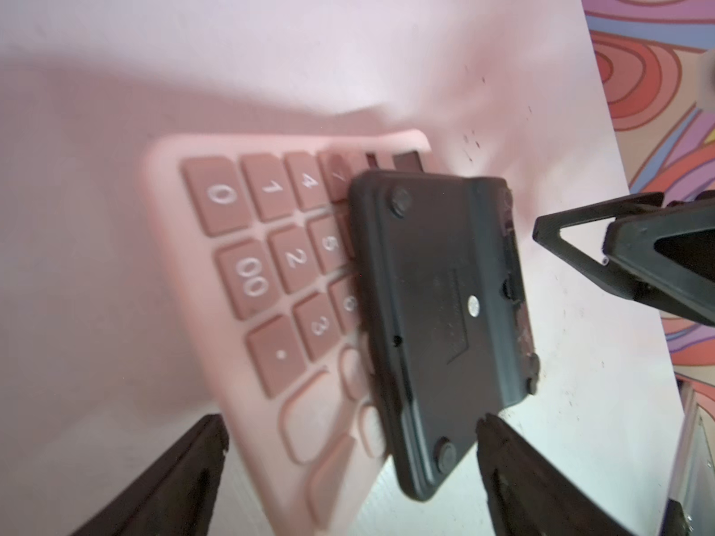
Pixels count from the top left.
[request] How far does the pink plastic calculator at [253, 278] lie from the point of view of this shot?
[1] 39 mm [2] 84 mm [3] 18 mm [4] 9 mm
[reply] 2
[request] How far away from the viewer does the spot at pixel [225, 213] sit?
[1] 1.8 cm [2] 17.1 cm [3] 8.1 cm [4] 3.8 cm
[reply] 3
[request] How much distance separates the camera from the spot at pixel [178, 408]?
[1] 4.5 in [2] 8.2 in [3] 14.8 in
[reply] 1
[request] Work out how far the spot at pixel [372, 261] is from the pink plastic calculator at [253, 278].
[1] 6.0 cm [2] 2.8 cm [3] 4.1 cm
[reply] 3
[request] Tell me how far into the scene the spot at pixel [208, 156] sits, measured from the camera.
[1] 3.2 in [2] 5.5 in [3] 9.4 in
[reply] 1
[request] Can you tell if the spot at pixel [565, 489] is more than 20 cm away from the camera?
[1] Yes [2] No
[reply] 2
